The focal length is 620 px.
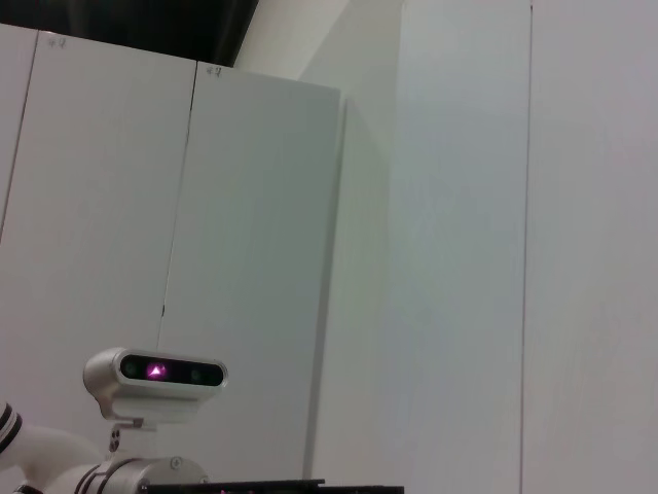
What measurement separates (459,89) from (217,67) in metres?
0.689

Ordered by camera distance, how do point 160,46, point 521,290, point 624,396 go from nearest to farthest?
point 624,396, point 521,290, point 160,46

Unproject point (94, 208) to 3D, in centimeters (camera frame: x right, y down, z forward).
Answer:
(-47.5, -8.1, 123.2)

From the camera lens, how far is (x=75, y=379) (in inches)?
45.95

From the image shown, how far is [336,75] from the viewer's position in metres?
1.424

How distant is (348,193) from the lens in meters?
1.252

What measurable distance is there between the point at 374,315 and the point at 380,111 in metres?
0.374

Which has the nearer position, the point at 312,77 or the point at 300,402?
the point at 300,402

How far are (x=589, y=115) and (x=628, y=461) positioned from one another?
1.019 feet

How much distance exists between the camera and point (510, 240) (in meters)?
0.694

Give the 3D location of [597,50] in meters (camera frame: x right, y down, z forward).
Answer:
(0.246, -0.187, 0.591)

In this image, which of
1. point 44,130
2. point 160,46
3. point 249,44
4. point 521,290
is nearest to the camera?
point 521,290

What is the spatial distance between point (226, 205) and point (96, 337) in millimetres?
360

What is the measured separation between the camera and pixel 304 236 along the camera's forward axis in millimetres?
1323

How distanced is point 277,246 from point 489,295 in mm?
660

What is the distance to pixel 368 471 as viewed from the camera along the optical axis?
3.227 feet

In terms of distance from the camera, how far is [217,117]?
1330 mm

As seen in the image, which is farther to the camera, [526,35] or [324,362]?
[324,362]

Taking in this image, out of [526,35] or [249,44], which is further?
[249,44]

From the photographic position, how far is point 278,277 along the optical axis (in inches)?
50.93

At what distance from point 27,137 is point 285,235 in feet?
1.760

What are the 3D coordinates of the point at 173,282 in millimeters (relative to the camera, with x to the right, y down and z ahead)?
(-324, 65, 1242)

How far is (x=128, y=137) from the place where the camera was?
1.277 m
